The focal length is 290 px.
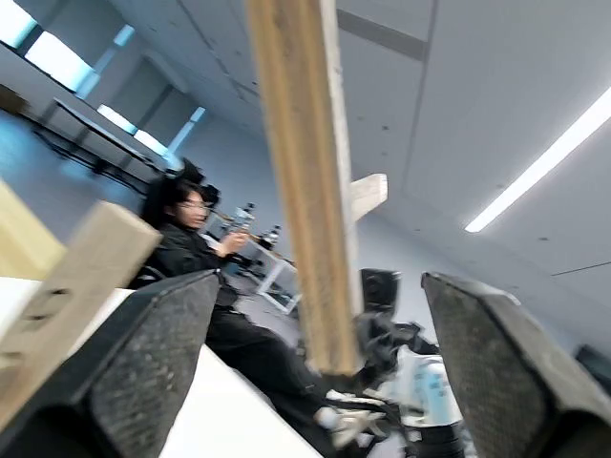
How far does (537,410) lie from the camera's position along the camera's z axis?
0.158 feet

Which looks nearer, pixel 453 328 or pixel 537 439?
pixel 537 439

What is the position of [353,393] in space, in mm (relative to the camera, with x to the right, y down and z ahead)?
(32, 116, 236)

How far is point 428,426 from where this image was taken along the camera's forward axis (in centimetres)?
28.2

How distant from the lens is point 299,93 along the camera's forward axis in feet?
0.444

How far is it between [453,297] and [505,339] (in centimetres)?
2.2

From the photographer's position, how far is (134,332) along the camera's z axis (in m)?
0.057

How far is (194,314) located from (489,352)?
7.3cm

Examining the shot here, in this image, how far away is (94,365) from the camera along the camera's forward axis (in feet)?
0.161

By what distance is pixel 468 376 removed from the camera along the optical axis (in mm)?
71

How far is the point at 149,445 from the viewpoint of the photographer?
0.199ft

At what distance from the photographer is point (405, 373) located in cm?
29.5

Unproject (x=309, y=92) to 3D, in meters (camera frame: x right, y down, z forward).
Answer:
(-0.002, -0.074, 0.134)

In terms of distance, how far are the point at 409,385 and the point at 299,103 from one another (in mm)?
276

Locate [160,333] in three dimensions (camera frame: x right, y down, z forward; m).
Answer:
(-0.034, 0.018, 0.065)

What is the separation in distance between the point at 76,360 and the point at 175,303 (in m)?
0.022

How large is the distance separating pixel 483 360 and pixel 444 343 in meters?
0.020

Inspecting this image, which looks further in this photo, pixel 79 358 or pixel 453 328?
pixel 453 328

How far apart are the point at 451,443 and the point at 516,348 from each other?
296 millimetres

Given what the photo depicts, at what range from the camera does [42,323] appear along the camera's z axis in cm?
15.5
